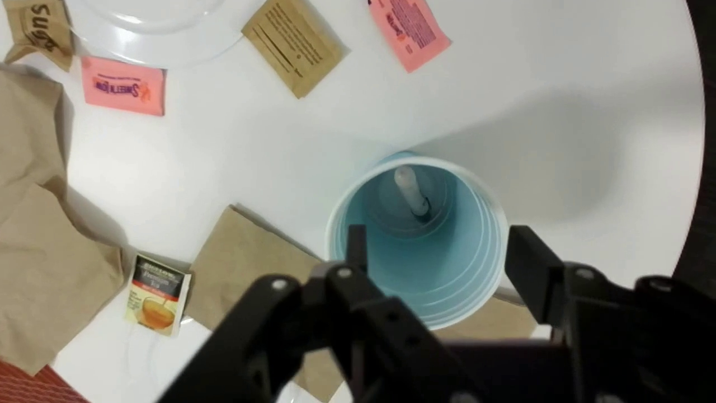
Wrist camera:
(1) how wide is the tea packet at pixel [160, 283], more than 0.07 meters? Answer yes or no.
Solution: no
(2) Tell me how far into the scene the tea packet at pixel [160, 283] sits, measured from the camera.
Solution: 34.0 centimeters
